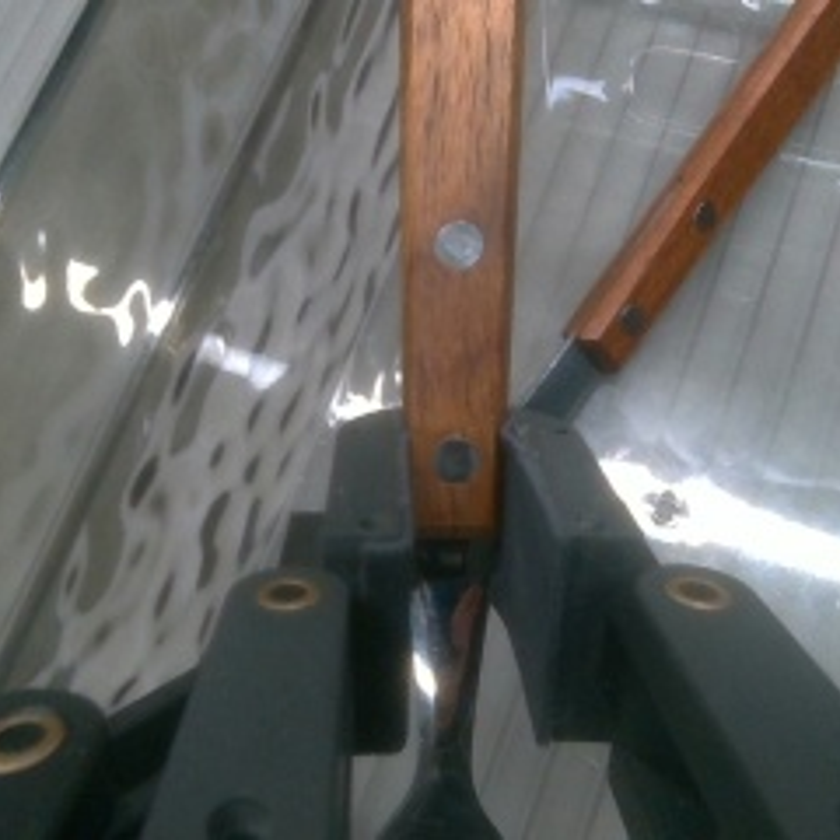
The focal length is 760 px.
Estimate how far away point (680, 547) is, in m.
0.153
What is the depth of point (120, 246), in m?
0.138
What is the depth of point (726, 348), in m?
0.161
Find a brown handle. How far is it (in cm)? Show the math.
Location: (796, 68)
Edges: (690, 155), (745, 193)
Size in pixels = sqrt((745 - 690)**2 + (193 - 155)**2) = 67 px
Physical size ~ 1.5 cm
Distance from the camera = focal length * physical size / size in pixels = 760 * 1.5 / 67 = 17.0 cm
